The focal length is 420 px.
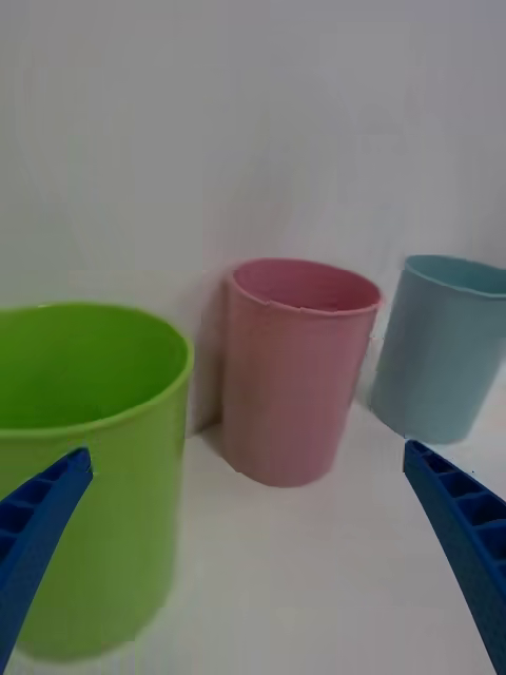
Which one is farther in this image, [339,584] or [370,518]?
[370,518]

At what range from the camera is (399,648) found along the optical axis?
0.33 meters

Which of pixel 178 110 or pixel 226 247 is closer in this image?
pixel 178 110

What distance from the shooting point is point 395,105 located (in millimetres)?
546

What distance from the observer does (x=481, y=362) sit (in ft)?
1.68

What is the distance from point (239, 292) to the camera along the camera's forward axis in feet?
1.31

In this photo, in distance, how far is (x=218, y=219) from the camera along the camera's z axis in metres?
0.43

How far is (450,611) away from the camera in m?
0.36

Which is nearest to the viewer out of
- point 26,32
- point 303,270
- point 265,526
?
point 26,32

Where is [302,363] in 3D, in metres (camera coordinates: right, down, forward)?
(0.048, 0.023, 0.396)

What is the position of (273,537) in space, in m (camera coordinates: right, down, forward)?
(0.022, 0.200, 0.417)

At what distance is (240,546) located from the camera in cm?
40.4

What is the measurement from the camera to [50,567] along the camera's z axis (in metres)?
0.25

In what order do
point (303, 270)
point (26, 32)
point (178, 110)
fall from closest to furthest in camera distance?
1. point (26, 32)
2. point (178, 110)
3. point (303, 270)

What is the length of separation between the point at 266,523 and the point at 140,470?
0.23m

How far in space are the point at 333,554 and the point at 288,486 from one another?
9.1 cm

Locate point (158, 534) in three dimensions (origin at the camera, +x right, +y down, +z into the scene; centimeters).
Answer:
(-6.7, 14.1, 29.8)

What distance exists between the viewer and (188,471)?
1.586ft

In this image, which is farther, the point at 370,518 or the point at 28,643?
the point at 370,518

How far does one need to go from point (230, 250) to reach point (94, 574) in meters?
0.33

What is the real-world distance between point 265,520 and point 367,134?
485mm

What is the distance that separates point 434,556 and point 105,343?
379 millimetres

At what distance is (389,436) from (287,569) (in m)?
0.26
